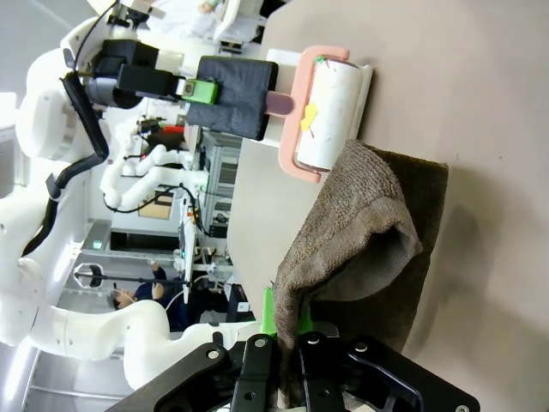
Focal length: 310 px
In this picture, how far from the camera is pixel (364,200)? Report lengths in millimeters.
Close to 100 mm.

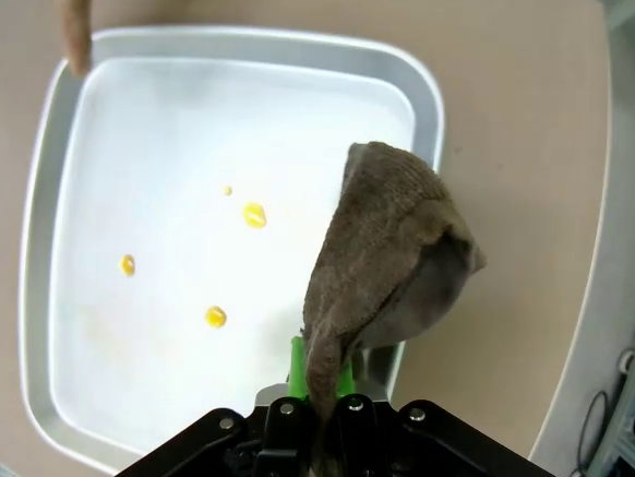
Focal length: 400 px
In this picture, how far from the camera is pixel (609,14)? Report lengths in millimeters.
Close to 240 mm.

